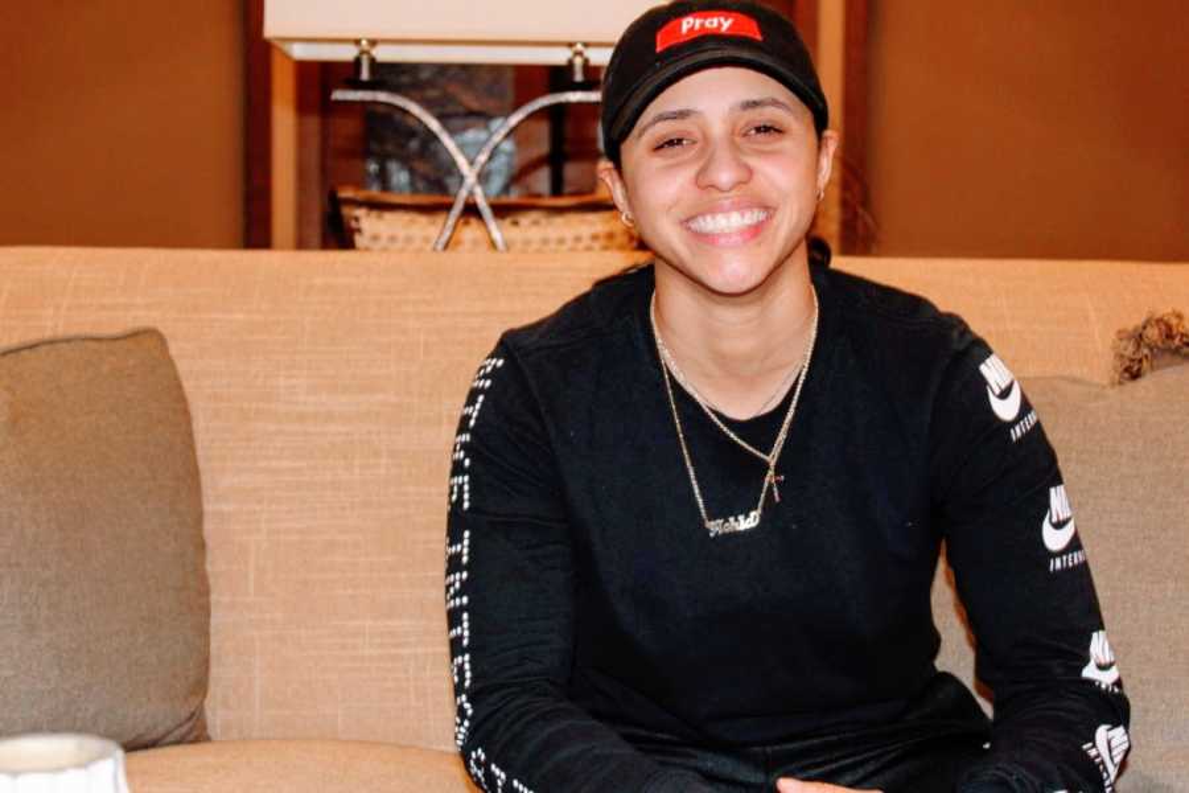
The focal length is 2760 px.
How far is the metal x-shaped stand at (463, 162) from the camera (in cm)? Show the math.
Endpoints: (329, 97), (600, 99)
Physical size ≈ 26.3 cm
Size in the image = √((600 − 329)² + (99 − 97)²) = 271 px
Depth = focal length × physical size ÷ size in the image = 2760 × 26.3 ÷ 271 = 267.9 cm
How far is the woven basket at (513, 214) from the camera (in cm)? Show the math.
Endpoints: (337, 218), (624, 226)
Physical size ≈ 26.6 cm
Size in the image = √((624 − 337)² + (226 − 218)²) = 287 px
Depth = focal length × physical size ÷ size in the image = 2760 × 26.6 ÷ 287 = 255.8 cm
